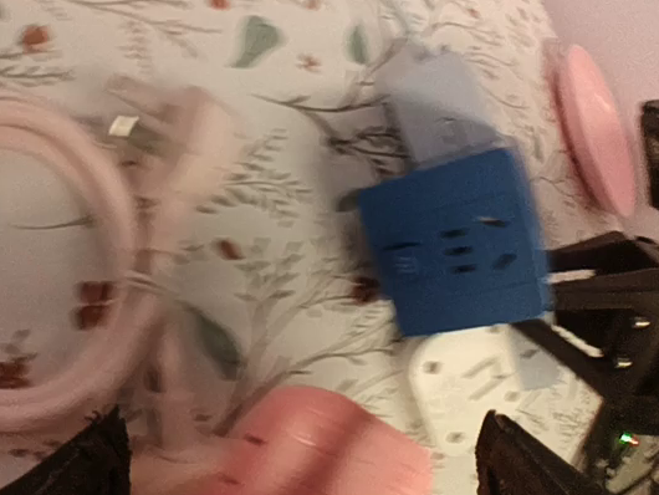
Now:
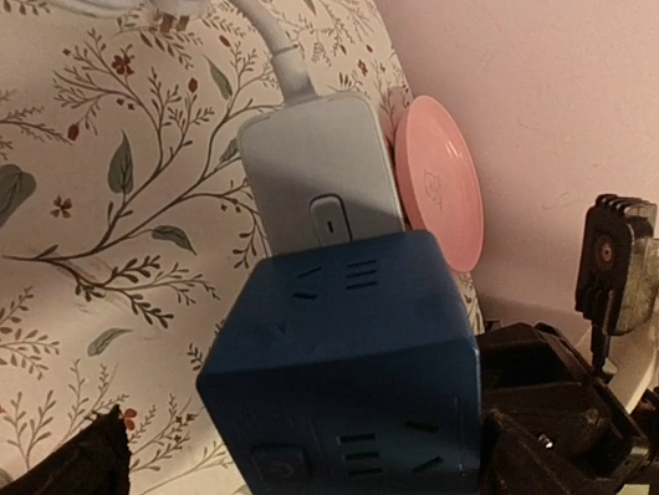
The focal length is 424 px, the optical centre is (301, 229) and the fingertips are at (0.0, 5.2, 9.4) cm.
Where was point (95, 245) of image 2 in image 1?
[338, 105]
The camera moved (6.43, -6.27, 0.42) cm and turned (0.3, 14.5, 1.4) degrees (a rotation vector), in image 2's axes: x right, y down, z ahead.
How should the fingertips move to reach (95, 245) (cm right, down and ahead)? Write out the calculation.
Match in image 1: (338, 105)
Lens distortion: large, but it mostly cancels out here
With the camera's turn undone = (338, 105) rotated by (-0.3, -14.5, -1.4) degrees = (227, 107)
Shift in y = 107 - 245 = -138 px
Pixels from centre = 107 - 229 = -122 px
Depth = (focal length × move down - pixels from centre × move ahead) / shift = (424 × (-6.27) - (-122) × 0.42) / (-138) = (-2658.48 - (-51.24)) / (-138) = -2607.24 / (-138) = 18.9 cm
Right of the camera ≈ -10.0 cm
Down from the camera ≈ 0.8 cm
Offset = (right, down, depth) - fingertips = (-10.0, 0.8, 18.9) - (0.0, 5.2, 9.4) = (-10.0, -4.4, 9.5) cm
Between the fingers? no
